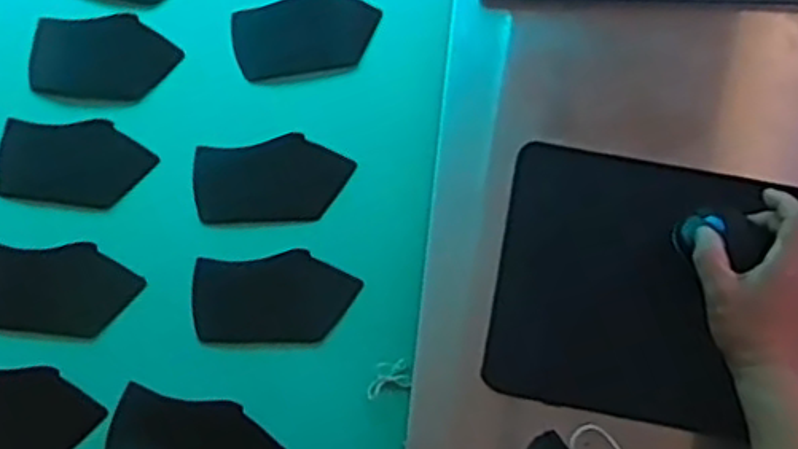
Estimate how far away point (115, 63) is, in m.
0.776
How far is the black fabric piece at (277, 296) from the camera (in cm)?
72.1
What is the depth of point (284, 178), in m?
0.748
